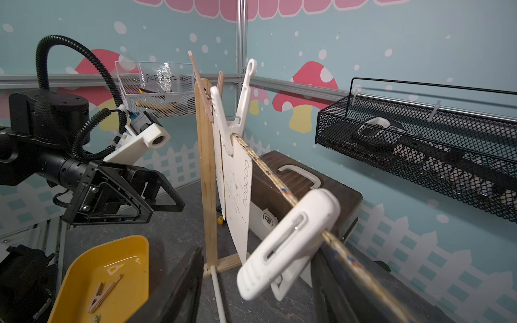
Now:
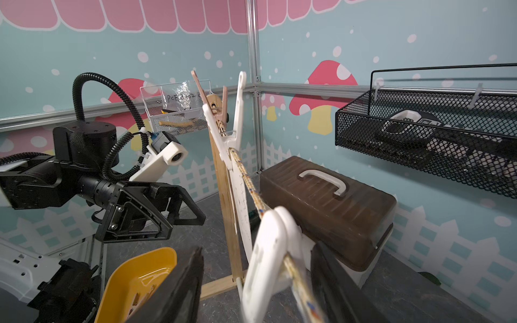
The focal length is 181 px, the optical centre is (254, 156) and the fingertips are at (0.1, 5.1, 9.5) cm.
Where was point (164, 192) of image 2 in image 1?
[141, 176]
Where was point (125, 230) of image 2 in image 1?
[98, 212]
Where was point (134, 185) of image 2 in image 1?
[109, 166]
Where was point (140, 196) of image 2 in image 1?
[117, 177]
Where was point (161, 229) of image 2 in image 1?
[140, 212]
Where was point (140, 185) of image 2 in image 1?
[115, 166]
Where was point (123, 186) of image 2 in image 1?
[97, 166]
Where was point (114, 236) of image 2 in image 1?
[86, 218]
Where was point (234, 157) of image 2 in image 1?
[239, 142]
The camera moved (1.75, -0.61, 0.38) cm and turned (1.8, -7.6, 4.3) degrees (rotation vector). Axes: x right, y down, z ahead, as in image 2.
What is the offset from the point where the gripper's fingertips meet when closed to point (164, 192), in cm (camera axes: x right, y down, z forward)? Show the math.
Same point in image 1: (141, 176)
Lens distortion: small
With the camera's turn undone = (141, 176) rotated by (-1.8, 7.6, -4.3) degrees = (173, 187)
Disparity in x = 173 - 164 = 9 px, too small to triangulate
Depth ≈ 31.2 cm
Right of the camera ≈ -15.5 cm
Down from the camera ≈ 5.8 cm
From the fingertips = (right, down, depth) - fingertips = (-15.5, 5.8, 31.2) - (0.1, 5.1, 9.5) = (-15.6, 0.7, 21.7) cm
Between the fingers? no
